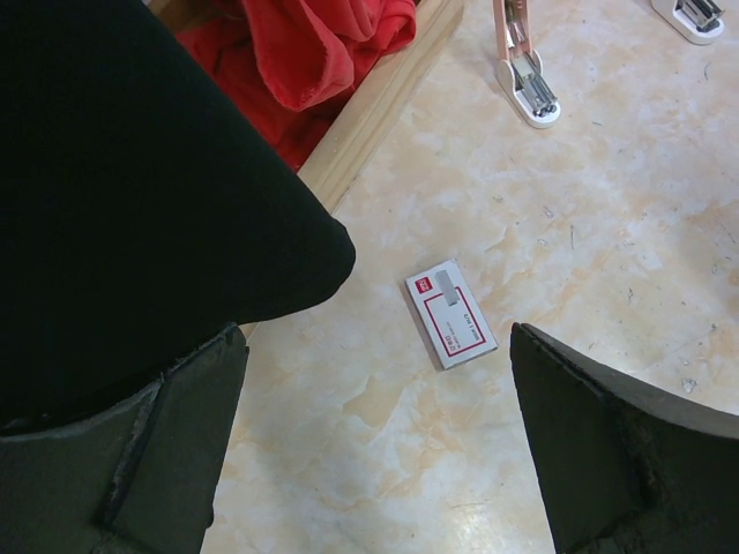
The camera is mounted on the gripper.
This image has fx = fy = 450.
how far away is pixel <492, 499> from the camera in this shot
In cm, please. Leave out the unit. 27.3
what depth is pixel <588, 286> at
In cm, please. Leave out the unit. 31.3
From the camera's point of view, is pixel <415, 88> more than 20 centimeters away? yes
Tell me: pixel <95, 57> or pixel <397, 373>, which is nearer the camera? pixel <95, 57>
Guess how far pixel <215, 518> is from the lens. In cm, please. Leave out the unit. 28.7
